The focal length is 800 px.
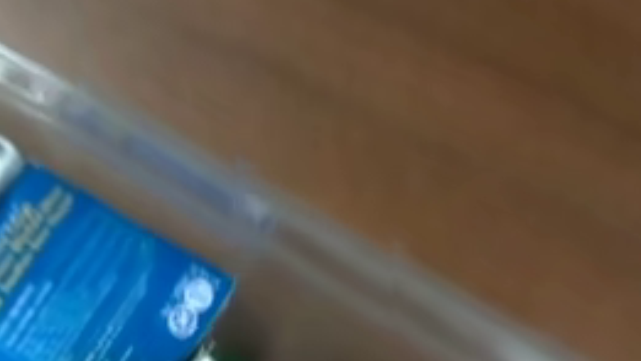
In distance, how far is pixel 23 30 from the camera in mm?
318

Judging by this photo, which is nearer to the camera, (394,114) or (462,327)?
(462,327)

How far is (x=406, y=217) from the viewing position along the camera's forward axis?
0.304 m

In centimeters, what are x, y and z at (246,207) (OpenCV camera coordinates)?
(-2.8, 1.0, 29.9)

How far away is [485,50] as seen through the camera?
0.334m

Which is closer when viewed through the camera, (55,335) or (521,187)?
(55,335)

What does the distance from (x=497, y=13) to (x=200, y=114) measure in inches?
5.11

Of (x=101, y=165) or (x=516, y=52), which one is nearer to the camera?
(x=101, y=165)

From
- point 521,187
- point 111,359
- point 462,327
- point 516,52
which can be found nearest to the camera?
point 111,359

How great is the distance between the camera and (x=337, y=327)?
286 millimetres

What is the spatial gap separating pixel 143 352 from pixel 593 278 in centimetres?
16.6

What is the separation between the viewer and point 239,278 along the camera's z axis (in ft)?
0.948

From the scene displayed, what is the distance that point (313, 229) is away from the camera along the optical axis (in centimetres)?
29.9

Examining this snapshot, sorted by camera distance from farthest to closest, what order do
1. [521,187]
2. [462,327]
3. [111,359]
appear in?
[521,187], [462,327], [111,359]

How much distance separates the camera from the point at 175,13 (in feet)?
1.071

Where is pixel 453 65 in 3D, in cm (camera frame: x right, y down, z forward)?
(5.2, -4.6, 33.0)

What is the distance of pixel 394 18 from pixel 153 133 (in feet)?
0.361

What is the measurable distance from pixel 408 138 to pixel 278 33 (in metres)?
0.068

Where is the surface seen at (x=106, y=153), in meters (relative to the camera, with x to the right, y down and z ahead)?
(-0.083, -0.010, 0.301)

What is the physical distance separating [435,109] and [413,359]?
99mm

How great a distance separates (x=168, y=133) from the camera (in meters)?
0.307

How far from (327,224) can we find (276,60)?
7.2cm

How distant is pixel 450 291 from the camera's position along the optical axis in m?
0.295
